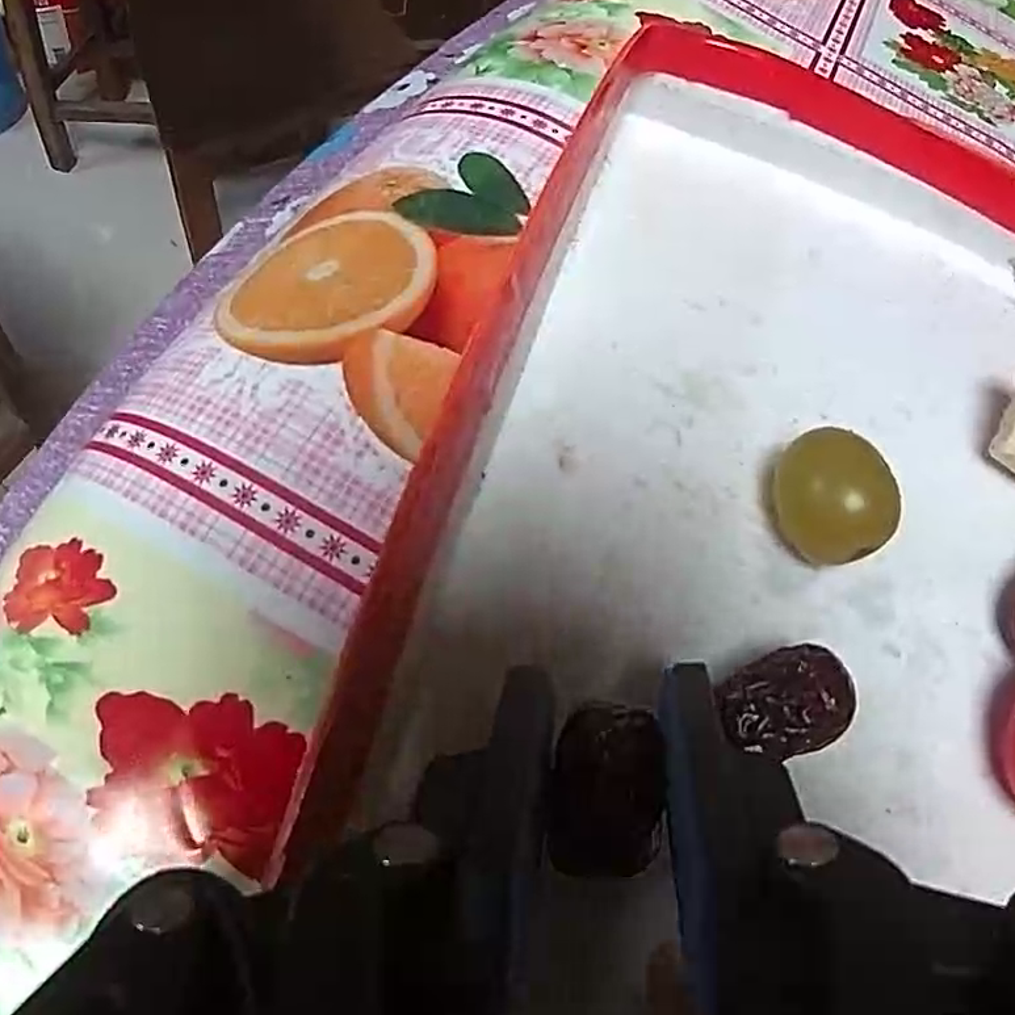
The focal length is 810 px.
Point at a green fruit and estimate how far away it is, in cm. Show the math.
Position in the image: (834, 491)
Edges: (801, 434), (862, 557)
Size in pixels = sqrt((862 - 801)**2 + (557 - 434)**2) = 137 px
True size ~ 2.5 cm
Distance from the camera = focal length * true size / size in pixels = 810 * 2.5 / 137 = 14.8 cm
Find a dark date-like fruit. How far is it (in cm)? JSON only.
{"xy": [783, 704], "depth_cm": 12.1}
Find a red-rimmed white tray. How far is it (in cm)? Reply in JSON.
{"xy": [754, 254], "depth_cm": 18.9}
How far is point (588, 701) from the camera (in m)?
0.125
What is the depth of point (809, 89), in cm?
18.6
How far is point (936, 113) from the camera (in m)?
0.259
